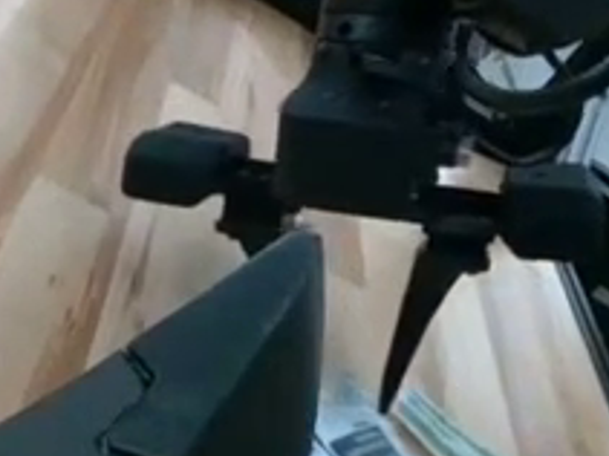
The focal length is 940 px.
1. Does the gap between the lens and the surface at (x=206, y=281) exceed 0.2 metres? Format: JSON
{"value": true}
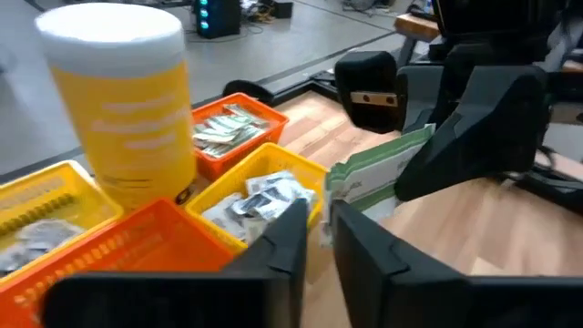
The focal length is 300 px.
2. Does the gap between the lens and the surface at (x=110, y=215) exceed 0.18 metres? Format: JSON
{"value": true}
